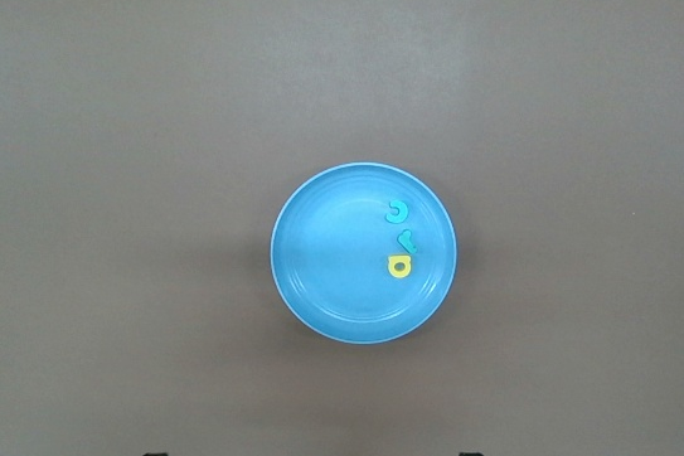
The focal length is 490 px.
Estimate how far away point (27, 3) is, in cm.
48.6
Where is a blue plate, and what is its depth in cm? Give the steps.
Position in the image: (363, 247)
Edges: (271, 253), (455, 253)
Span in pixels = 455 - 271 = 184 px
Actual span ≈ 19.6 cm
Depth = focal length × actual span / span in pixels = 490 × 19.6 / 184 = 52.2 cm
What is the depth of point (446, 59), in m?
0.489
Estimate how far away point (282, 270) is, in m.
0.533
